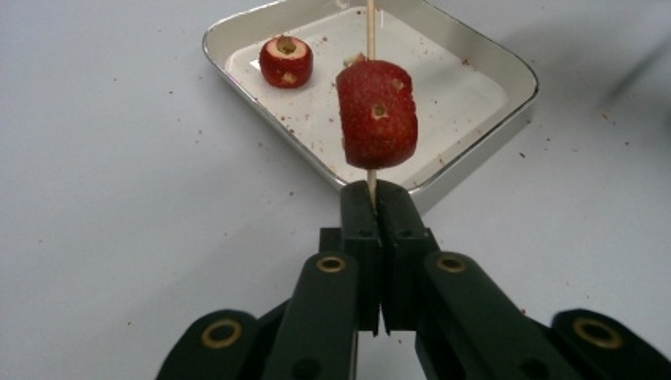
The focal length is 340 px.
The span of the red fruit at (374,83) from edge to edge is 18mm.
